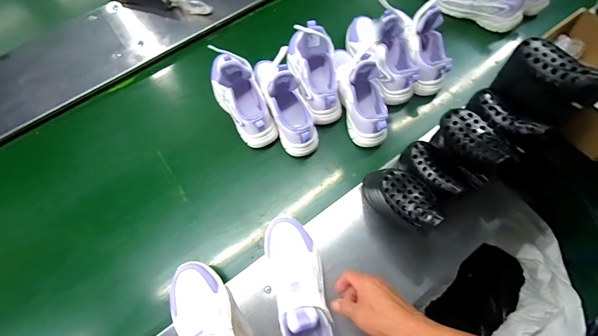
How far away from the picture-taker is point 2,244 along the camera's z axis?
2.104 ft

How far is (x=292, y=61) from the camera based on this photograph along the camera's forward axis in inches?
27.99

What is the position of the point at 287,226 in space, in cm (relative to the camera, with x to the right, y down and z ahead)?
(-2.1, 10.7, 53.4)

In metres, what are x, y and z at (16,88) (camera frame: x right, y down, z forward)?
(-0.703, -0.197, 0.723)

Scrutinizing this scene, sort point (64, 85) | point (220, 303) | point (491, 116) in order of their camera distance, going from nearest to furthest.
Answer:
point (220, 303)
point (491, 116)
point (64, 85)

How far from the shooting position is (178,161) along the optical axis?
2.178 feet

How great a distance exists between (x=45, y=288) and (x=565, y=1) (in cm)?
145.1

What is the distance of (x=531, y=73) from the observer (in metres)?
0.51

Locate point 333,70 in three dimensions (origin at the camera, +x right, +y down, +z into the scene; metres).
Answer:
(0.078, -0.218, 0.647)

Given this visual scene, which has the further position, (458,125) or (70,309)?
(70,309)

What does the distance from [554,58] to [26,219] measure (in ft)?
3.60

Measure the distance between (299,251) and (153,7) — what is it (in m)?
0.73

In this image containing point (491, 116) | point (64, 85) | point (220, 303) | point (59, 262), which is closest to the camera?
point (220, 303)

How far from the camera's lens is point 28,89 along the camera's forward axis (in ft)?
2.37

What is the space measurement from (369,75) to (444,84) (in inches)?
9.00

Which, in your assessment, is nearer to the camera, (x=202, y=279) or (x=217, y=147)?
(x=202, y=279)

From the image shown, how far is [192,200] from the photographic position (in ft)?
2.09

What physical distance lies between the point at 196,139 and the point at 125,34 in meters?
0.35

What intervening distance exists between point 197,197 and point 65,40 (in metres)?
0.54

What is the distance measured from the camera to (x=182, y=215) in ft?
2.08

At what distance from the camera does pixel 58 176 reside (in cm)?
66.4

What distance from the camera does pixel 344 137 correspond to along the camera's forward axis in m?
0.68
